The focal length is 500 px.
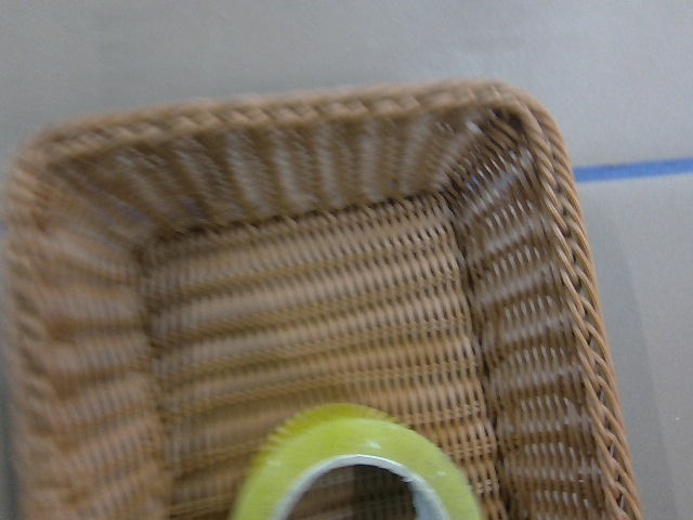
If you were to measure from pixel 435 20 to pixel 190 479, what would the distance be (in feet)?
0.961

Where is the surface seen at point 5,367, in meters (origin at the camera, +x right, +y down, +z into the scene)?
(-0.171, 0.052, 0.251)

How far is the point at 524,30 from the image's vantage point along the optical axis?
316 millimetres

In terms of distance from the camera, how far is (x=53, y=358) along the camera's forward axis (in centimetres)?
19.8

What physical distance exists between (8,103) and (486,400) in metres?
0.302

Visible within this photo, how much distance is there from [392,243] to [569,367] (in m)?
0.105

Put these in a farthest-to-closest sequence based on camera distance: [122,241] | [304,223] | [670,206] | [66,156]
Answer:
[670,206], [304,223], [122,241], [66,156]

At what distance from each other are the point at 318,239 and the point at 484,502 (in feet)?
0.526

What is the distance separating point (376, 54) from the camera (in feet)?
0.985

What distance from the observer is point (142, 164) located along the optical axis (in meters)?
0.221

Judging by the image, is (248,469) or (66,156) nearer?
(66,156)

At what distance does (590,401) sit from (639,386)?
9.9 cm

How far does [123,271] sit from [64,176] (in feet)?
0.185

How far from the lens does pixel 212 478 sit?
24.6 centimetres

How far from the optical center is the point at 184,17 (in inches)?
11.37

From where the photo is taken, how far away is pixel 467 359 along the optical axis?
268 mm

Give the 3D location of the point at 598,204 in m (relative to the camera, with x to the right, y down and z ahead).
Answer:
(0.152, -0.036, 0.305)

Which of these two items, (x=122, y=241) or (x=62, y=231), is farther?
(x=122, y=241)

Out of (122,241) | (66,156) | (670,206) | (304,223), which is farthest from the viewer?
(670,206)

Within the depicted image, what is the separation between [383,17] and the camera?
0.305 meters

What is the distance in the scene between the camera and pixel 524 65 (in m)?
0.312

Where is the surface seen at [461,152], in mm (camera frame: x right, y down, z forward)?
(58, -56, 257)
